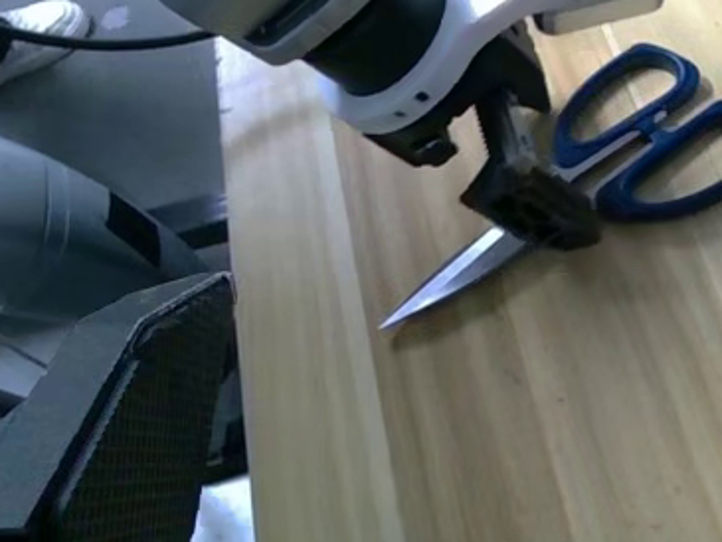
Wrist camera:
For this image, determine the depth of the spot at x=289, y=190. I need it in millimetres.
359 millimeters.

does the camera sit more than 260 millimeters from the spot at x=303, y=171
Yes.

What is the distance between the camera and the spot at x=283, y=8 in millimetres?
224 millimeters.

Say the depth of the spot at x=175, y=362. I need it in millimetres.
84 millimeters.

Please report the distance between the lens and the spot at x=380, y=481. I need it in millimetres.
289 millimeters.

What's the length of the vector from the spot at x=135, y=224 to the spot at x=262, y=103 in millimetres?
181 millimeters.

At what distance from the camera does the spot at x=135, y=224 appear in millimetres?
530 millimeters.

